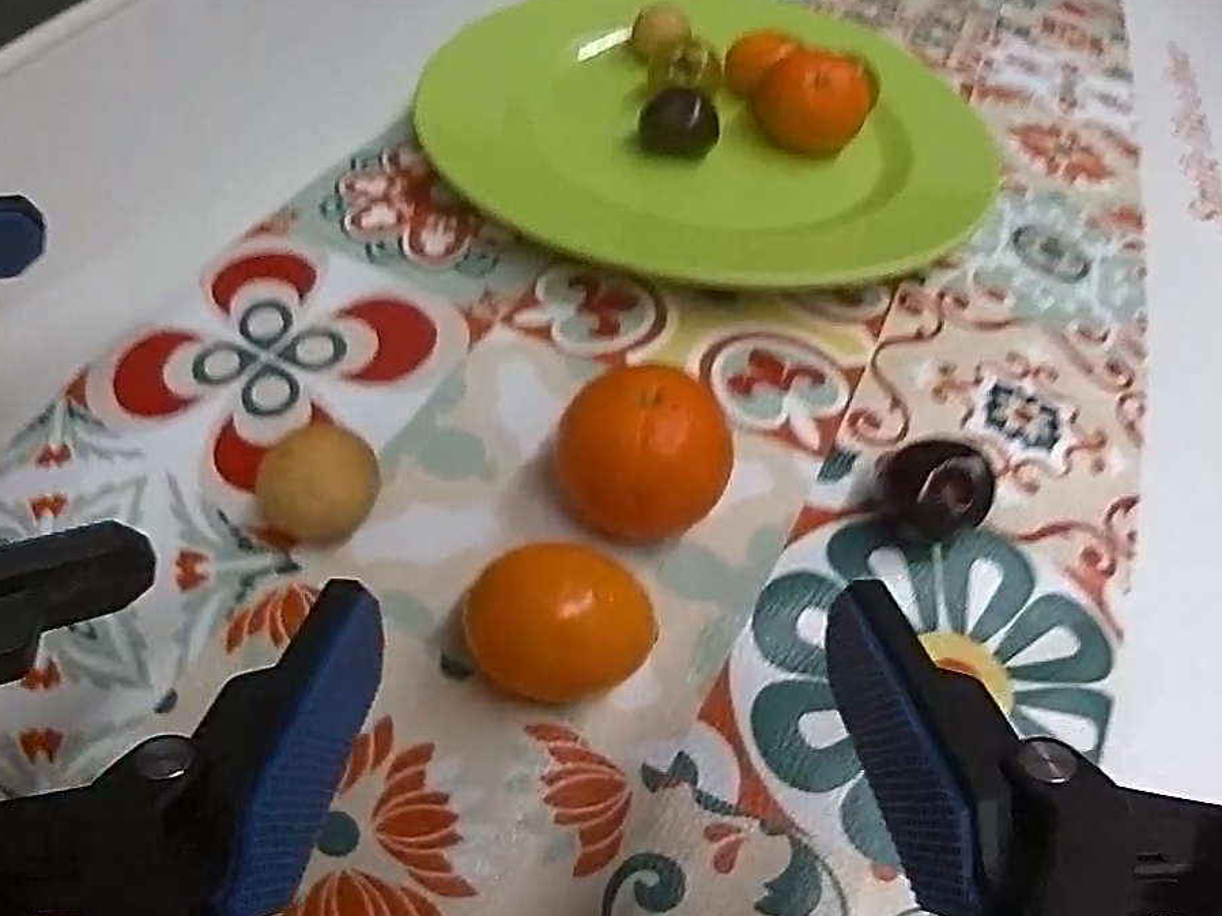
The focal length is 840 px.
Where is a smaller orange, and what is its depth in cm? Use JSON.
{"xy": [558, 621], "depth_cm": 15.2}
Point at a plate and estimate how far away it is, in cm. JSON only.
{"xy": [527, 105], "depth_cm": 31.2}
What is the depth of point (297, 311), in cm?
24.0
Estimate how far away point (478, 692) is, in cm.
16.5
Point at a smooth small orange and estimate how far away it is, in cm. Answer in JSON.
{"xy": [641, 444], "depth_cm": 17.5}
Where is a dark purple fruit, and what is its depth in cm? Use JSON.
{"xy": [678, 124], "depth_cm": 28.0}
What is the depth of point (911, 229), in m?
0.252
